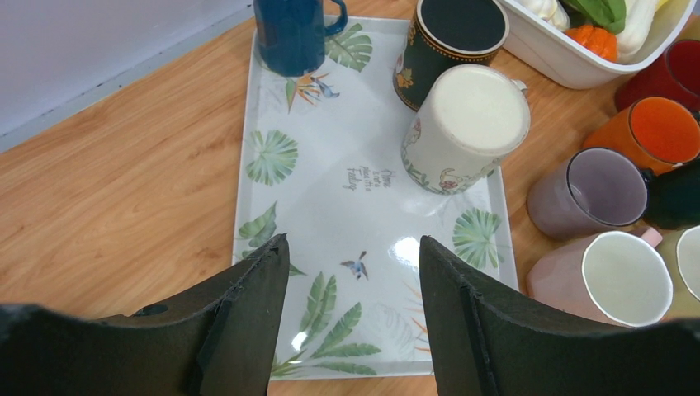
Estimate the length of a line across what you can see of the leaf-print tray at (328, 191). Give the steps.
Actual size ~ 42.9 cm
Edge pixels: (340, 34), (390, 374)
Apparent size = sqrt((390 - 340)**2 + (374 - 34)**2) = 344 px
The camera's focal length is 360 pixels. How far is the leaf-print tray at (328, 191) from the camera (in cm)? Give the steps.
Distance from the camera = focal length * actual size / apparent size = 360 * 42.9 / 344 = 44.9 cm
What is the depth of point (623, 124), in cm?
40.0
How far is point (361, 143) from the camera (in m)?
0.439
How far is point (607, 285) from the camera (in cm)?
35.1
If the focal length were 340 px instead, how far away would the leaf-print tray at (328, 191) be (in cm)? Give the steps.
Distance from the camera = focal length * actual size / apparent size = 340 * 42.9 / 344 = 42.4 cm
